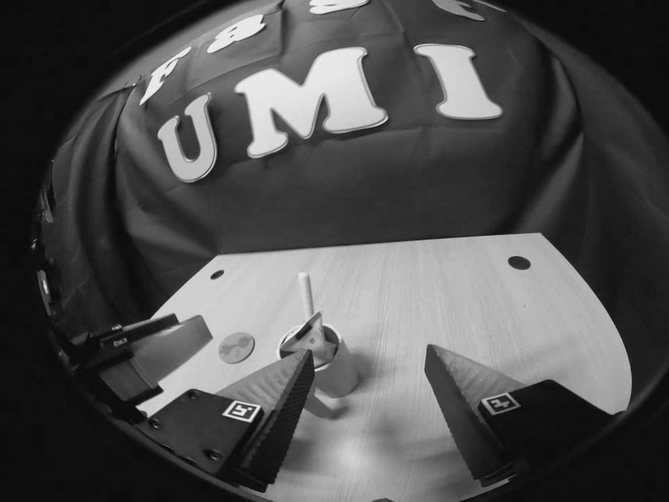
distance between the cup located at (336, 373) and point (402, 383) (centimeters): 10.2
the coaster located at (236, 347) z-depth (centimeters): 37.3
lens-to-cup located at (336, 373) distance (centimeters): 22.3
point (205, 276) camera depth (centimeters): 71.6
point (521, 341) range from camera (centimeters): 22.7
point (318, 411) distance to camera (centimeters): 19.8
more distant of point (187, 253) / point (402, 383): point (187, 253)
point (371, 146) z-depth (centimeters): 47.0
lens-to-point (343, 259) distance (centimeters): 60.9
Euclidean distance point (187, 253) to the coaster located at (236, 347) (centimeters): 54.0
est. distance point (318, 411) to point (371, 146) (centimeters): 57.1
